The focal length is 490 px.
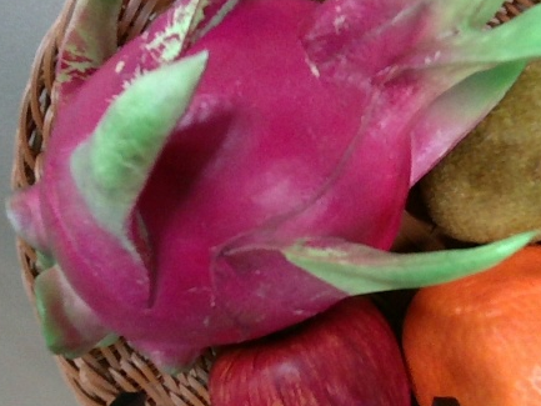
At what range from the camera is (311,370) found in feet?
0.474

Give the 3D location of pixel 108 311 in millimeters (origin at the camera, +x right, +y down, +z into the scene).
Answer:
(-43, 29, 132)

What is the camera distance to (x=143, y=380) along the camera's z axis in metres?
0.186

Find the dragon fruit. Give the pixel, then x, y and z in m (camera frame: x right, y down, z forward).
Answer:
[230, 175], at (-0.008, -0.006, 0.108)

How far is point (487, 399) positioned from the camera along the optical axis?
135 millimetres

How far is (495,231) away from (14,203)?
151mm

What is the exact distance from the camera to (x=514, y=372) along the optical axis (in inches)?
5.15

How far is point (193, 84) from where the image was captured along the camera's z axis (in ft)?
0.312

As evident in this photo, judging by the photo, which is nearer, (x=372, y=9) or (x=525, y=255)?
(x=372, y=9)

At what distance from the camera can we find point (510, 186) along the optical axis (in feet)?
0.493

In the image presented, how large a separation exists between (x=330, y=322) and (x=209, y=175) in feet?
0.228

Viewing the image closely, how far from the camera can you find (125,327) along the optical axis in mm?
135

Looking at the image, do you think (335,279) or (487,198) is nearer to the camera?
(335,279)

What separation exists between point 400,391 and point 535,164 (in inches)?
3.39

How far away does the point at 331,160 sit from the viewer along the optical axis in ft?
0.365

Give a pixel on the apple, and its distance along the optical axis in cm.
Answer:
[314, 396], 14.3 cm

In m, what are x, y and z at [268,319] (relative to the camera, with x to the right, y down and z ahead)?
(-0.001, 0.031, 0.129)

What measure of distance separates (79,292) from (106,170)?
50mm
